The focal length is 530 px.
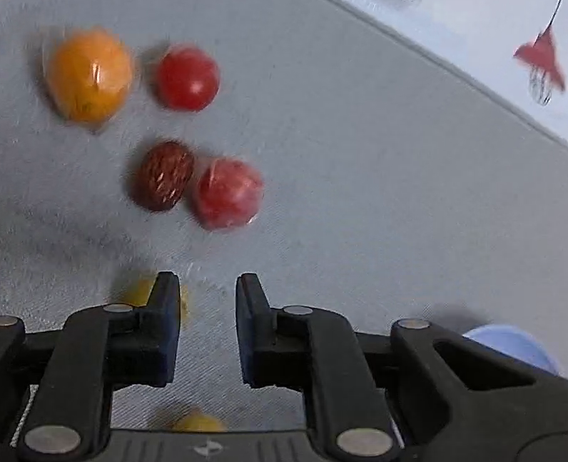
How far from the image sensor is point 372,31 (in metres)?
0.341

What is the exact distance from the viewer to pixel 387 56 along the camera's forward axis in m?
0.341

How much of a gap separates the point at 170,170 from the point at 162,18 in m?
0.093

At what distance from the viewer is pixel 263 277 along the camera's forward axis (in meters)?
0.249

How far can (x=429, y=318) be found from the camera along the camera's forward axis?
29.9 cm

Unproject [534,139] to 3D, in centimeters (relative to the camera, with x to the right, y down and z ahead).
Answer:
(21.5, -7.0, 41.3)

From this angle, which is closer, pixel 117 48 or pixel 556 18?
pixel 117 48

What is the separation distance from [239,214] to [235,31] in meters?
0.115

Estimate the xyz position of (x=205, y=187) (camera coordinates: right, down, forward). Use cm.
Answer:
(-3.3, -1.8, 22.3)

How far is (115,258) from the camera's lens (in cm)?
21.4

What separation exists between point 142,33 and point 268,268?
13.3 centimetres

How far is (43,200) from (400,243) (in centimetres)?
19.4

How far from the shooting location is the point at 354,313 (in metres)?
0.272

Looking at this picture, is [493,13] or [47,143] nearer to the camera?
[47,143]

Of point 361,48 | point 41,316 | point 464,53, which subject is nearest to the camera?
point 41,316

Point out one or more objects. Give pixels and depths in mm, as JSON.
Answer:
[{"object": "grey fabric sofa seat", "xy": [371, 222], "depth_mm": 294}]

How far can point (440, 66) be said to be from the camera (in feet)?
1.211

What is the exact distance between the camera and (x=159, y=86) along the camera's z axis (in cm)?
23.2
